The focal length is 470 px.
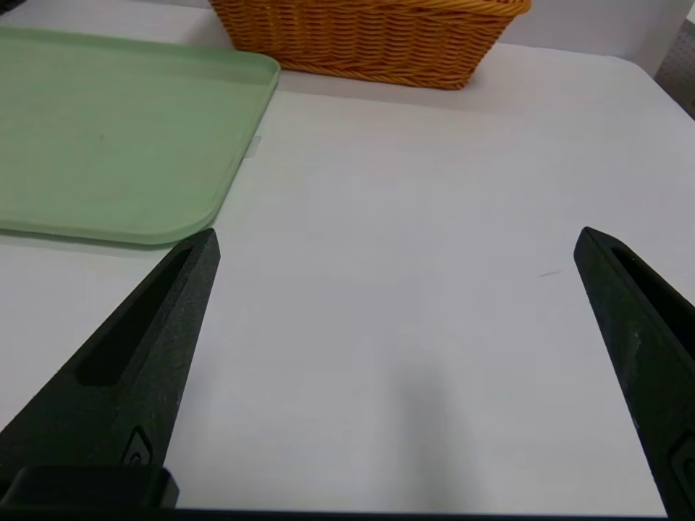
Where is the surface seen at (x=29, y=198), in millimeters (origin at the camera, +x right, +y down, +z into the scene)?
(-186, -36, 276)

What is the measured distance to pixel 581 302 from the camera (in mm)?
253

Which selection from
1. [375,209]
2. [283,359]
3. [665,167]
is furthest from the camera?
[665,167]

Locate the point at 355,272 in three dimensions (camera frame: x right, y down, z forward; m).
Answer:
(0.005, 0.007, 0.256)

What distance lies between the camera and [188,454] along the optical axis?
178 mm

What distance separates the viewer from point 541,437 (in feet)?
0.636

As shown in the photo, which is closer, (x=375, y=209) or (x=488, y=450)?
(x=488, y=450)

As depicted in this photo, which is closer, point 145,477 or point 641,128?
point 145,477

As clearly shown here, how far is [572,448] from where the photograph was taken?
0.192m

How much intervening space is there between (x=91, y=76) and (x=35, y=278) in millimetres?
239

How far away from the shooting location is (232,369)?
0.207m

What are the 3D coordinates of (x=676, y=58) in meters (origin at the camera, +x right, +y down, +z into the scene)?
(0.588, -0.360, 0.823)

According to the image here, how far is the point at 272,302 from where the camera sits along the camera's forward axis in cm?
23.7

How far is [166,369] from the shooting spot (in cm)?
8.7

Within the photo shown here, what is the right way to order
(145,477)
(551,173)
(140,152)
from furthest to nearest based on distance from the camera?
(551,173)
(140,152)
(145,477)

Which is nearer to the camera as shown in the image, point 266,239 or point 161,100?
point 266,239

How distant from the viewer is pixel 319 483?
0.174 meters

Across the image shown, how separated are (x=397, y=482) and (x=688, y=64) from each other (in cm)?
96.2

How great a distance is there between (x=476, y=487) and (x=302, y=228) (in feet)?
0.541

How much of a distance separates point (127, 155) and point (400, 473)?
10.44 inches

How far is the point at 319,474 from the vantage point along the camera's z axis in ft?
0.580

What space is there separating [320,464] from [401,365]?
5.9cm

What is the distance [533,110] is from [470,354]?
297mm
